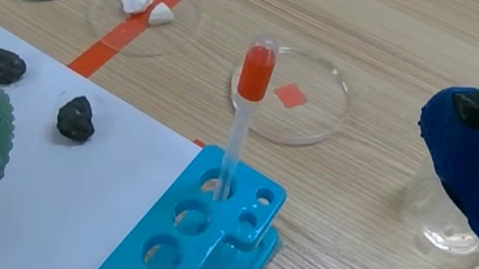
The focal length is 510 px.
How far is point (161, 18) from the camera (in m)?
0.41
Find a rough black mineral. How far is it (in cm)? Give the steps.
Pixel: (73, 123)
Edges: (71, 100), (77, 142)
Size in the image = √((77 − 71)² + (142 − 100)²) = 42 px
Actual size ≈ 2.7 cm
Depth = focal length × actual size / size in the image = 510 × 2.7 / 42 = 32.8 cm
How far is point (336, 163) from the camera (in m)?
0.35
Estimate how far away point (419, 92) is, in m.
0.41
